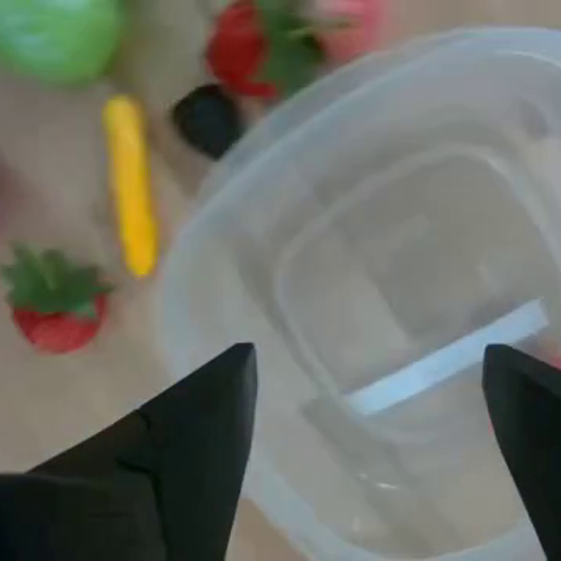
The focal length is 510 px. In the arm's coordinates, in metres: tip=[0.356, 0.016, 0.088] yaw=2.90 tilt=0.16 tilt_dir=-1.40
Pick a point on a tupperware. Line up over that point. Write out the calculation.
Tupperware: pixel (465, 281)
Where the gripper would land: (378, 275)
Offset right in the picture: about 0.035 m
Offset up in the picture: about -0.003 m
Picture right, in the arm's axes = (cos(yaw), sin(yaw)) = (cos(2.90), sin(2.90)) = (-0.971, 0.239)
Picture up, in the arm's axes = (-sin(yaw), cos(yaw)) = (-0.239, -0.971)
Move = offset right * picture right + offset up * picture up = 0.035 * (-0.971, 0.239) + (-0.003) * (-0.239, -0.971) = (-0.033, 0.011) m
Goal = tip + move = (0.356, 0.016) + (-0.033, 0.011) = (0.323, 0.027) m
Distance to move = sqrt((-0.033)^2 + 0.011^2) = 0.035 m
Lined up before moving (within 0.02 m)? 0.035 >= 0.02, so no
